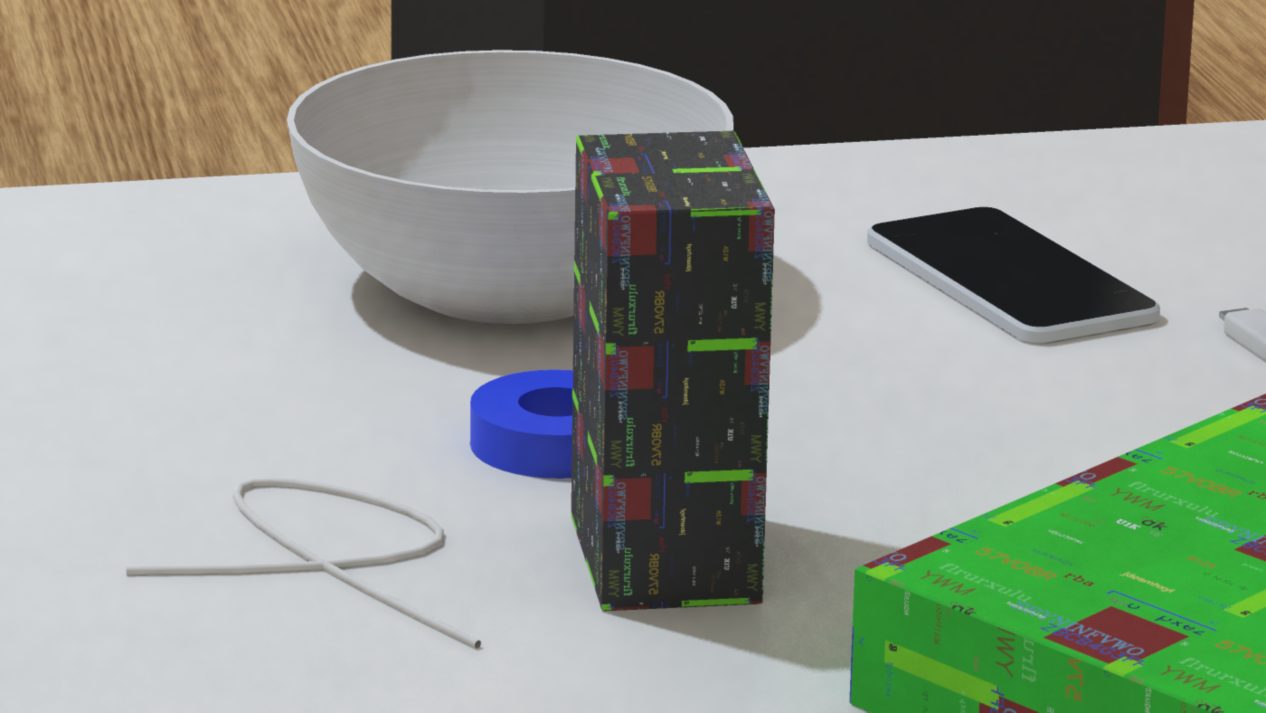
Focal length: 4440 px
From this vantage point, how far off is the bowl at (475, 147)?
approx. 2.06 m
From this vantage point, how far off is the phone at (1013, 275)?
approx. 2.00 m
From this vantage point, how far off is the box at (671, 368)?
approx. 1.65 m
From this vantage point, how far off is point (581, 676)?
approx. 1.63 m
